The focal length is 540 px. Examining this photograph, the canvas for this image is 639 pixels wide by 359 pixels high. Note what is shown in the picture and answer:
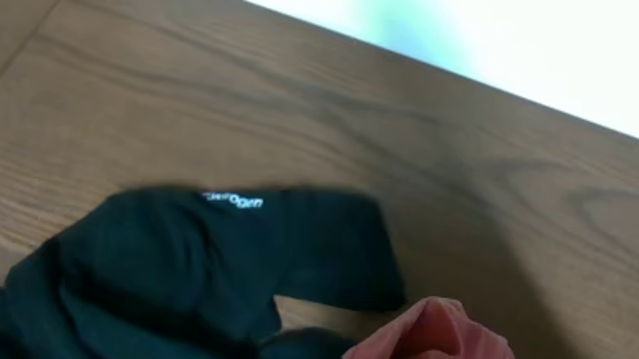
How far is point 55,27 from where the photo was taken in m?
0.628

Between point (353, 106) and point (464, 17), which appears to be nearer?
point (464, 17)

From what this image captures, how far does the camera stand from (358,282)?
482mm

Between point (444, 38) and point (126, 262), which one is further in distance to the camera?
point (444, 38)

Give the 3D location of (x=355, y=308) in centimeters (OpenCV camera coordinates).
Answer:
(3.3, 11.8, 48.5)

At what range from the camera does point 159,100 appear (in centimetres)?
58.7

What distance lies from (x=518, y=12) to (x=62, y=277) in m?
0.471

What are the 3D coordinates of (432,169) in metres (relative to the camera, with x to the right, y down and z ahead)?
(0.118, -0.010, 0.551)

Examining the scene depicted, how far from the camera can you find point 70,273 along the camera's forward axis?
472 millimetres

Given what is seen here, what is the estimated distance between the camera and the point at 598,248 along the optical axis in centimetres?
51.2

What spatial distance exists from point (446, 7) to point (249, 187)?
0.863 feet

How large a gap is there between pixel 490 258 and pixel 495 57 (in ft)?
0.693

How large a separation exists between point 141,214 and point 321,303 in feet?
0.601

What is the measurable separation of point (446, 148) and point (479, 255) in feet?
0.396

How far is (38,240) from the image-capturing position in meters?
0.518

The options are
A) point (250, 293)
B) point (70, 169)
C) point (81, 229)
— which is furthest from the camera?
point (70, 169)

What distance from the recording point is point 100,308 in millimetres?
427

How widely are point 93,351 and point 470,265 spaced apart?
0.335 metres

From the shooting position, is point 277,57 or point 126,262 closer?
point 126,262

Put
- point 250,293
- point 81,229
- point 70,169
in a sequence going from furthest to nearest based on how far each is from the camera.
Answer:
point 70,169, point 81,229, point 250,293

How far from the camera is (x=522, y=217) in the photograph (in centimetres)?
52.7

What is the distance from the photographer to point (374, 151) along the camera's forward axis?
22.04 inches

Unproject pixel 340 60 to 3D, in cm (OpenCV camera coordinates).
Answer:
(2.4, -13.2, 61.1)
